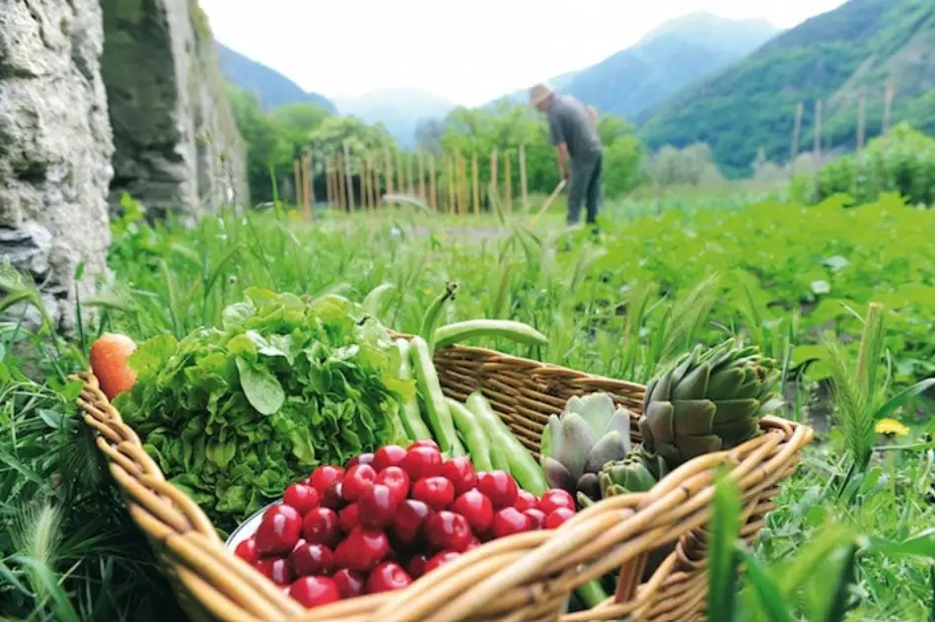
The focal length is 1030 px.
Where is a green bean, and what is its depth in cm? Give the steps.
Location: (434, 398)
Edge pixels: (413, 337), (453, 454)
Apparent size = sqrt((453 - 413)^2 + (454 - 337)^2) = 124 px
True size: about 9.7 cm
Distance from the camera = focal length * true size / apparent size = 1030 * 9.7 / 124 = 80.6 cm
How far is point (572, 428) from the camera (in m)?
0.697
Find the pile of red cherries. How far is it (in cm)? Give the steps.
Location: (389, 520)
Edge pixels: (238, 553), (563, 491)
Apparent size = sqrt((563 - 238)^2 + (553 - 491)^2) = 331 px
True size: about 18.5 cm
Distance from the camera = focal length * true size / apparent size = 1030 * 18.5 / 331 = 57.6 cm
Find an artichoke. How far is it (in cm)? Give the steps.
Location: (708, 402)
Edge pixels: (643, 441), (775, 362)
Apparent size = sqrt((775 - 643)^2 + (441 - 362)^2) = 154 px
True size: about 9.5 cm
Distance from the camera = focal length * true size / apparent size = 1030 * 9.5 / 154 = 63.5 cm
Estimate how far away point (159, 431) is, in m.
0.677
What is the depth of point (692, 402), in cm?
63.0
